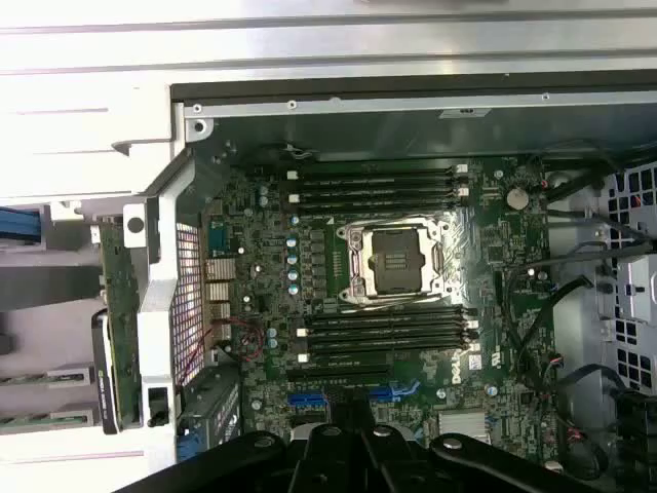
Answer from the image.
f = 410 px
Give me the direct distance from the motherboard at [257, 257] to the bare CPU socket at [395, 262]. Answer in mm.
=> 123 millimetres
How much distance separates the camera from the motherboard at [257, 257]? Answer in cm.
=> 36 centimetres
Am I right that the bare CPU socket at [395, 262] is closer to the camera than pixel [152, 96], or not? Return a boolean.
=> false
